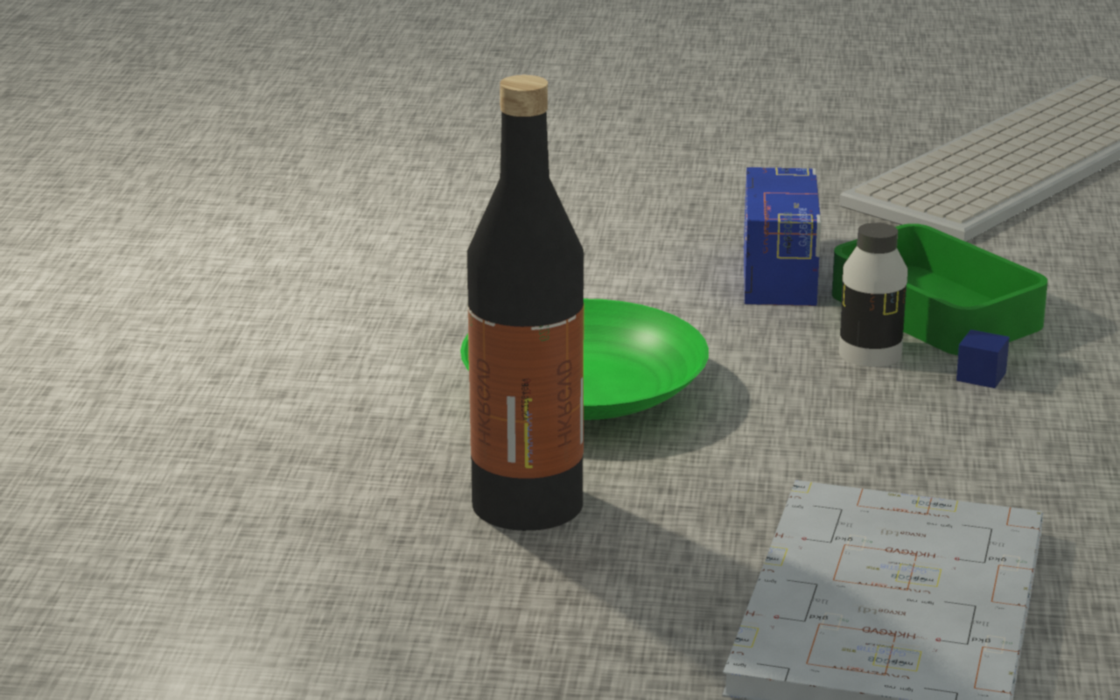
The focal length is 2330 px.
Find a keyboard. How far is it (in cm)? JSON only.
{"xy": [1001, 164], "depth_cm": 212.1}
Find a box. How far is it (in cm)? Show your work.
Location: (781, 236)
Edges: (744, 235), (820, 237)
Size in the image = √((820 − 744)² + (237 − 235)²) = 76 px
Actual size ≈ 6.0 cm
Depth = focal length × actual size / size in the image = 2330 × 6.0 / 76 = 183.9 cm
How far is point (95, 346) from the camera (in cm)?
181.5
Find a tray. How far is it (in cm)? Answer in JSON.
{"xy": [960, 286], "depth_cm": 190.8}
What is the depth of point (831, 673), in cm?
136.9
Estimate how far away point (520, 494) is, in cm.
154.3
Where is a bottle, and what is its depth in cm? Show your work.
Location: (526, 332)
Edges: (525, 75), (525, 530)
Size in the image = 530 − 75 = 455 px
Actual size ≈ 30.7 cm
Depth = focal length × actual size / size in the image = 2330 × 30.7 / 455 = 157.2 cm
